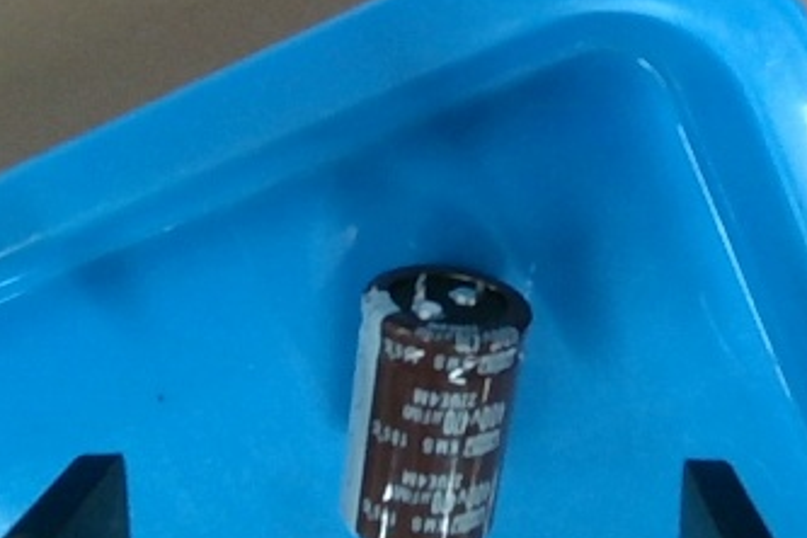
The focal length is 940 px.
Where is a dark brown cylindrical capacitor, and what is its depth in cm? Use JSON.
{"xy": [442, 333], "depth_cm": 15.7}
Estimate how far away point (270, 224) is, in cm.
18.4
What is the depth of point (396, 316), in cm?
16.1
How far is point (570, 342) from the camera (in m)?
0.18
